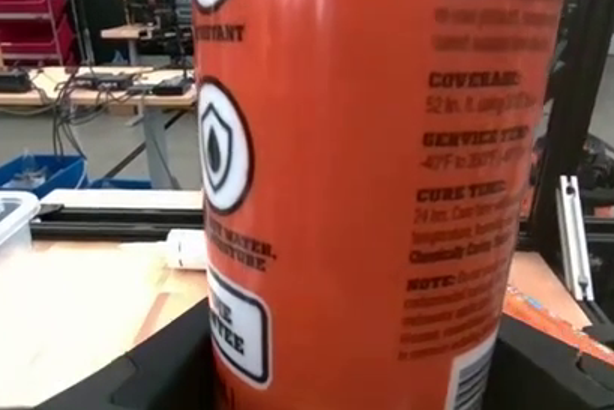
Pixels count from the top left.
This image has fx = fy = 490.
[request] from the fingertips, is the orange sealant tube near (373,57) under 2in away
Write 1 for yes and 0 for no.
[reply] 0
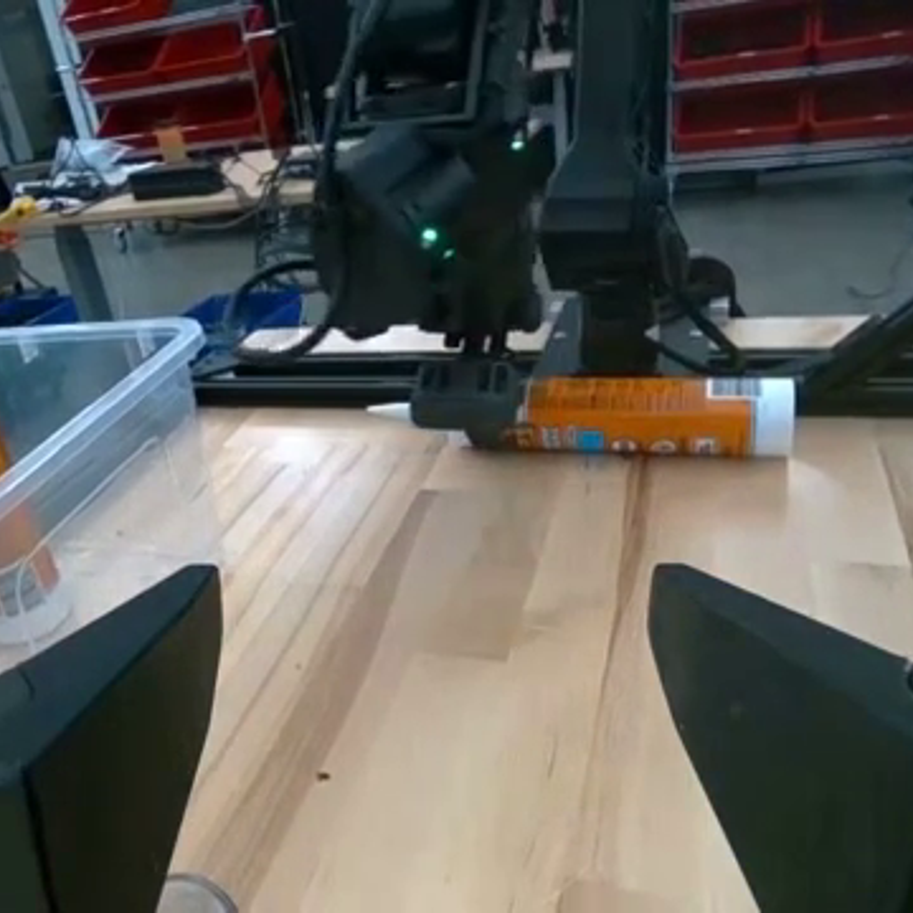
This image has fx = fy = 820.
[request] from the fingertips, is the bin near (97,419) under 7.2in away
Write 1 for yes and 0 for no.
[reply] 0
